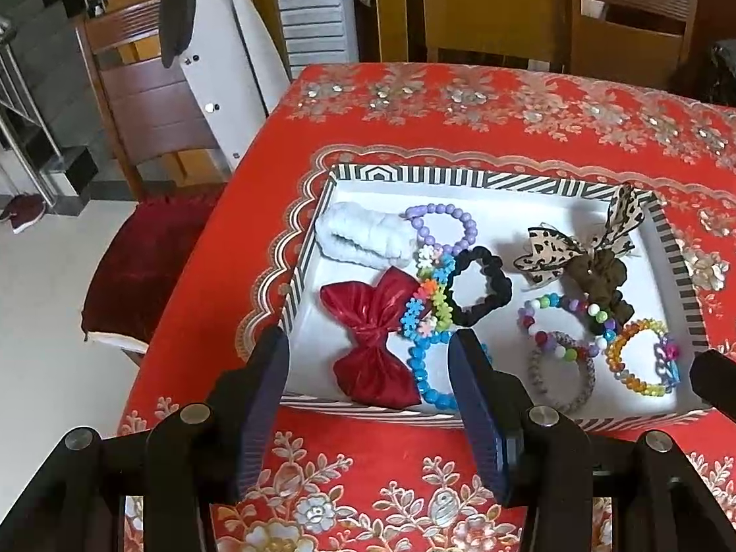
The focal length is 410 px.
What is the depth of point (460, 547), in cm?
19.8
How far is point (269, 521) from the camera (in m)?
0.216
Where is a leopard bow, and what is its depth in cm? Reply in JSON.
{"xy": [572, 246], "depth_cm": 31.2}
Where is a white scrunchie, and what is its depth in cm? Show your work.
Pixel: (366, 230)
Endpoints: (315, 224), (418, 250)
Apparent size = sqrt((418 - 315)^2 + (250 - 224)^2) = 106 px
Actual size: about 8.7 cm
Depth = focal length * actual size / apparent size = 410 * 8.7 / 106 = 33.7 cm
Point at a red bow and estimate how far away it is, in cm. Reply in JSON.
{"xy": [372, 332], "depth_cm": 28.2}
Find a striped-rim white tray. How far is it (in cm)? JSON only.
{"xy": [504, 182], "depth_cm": 36.6}
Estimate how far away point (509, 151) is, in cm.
44.3
